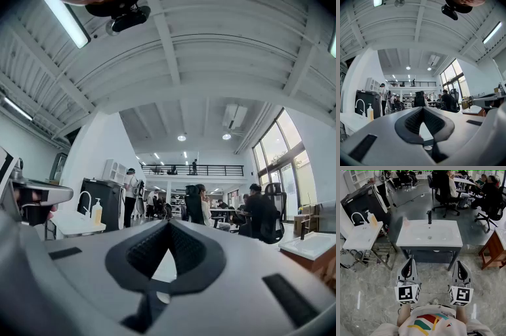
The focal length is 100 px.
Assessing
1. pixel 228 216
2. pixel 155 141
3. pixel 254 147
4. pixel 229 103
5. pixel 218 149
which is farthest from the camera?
pixel 155 141

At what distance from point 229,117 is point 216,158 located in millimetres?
3037

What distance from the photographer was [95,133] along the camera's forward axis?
1.465 meters

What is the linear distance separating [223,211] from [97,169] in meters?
3.397

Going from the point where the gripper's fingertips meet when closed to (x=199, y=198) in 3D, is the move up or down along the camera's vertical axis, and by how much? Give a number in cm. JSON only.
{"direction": "down", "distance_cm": 42.8}

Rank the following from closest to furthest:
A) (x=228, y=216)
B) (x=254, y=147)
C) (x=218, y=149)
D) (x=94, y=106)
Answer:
(x=94, y=106), (x=228, y=216), (x=254, y=147), (x=218, y=149)

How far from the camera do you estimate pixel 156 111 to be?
17.439ft

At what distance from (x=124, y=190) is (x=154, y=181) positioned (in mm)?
5172

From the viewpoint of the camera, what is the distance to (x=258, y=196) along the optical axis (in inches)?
48.23

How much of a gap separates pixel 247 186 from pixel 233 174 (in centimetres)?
116.9

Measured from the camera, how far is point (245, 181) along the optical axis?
531.1cm

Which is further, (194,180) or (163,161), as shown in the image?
(163,161)

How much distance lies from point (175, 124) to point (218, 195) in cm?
627.5

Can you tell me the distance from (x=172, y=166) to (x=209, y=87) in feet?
19.702

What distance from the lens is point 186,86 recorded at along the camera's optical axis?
3.790 feet

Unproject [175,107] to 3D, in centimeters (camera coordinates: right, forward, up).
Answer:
(37.1, 500.0, 332.4)

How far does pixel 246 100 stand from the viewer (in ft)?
11.457

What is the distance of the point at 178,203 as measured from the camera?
6221 mm

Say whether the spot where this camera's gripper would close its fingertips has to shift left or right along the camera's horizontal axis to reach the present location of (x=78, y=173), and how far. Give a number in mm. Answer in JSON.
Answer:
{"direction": "left", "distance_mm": 1353}

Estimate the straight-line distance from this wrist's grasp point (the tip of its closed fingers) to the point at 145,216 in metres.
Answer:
5.004

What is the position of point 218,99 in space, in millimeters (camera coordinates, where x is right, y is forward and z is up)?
(2476, 3996, 3391)

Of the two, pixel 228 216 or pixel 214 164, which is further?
pixel 214 164

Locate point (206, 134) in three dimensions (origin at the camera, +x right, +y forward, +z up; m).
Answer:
(2.580, 6.248, 2.293)

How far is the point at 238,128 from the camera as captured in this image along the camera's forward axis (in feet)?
16.323

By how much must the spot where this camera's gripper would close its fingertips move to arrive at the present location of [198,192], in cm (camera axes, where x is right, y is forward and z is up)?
(49.5, 141.6, -32.8)

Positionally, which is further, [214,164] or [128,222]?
[214,164]

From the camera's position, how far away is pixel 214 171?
617.9 cm
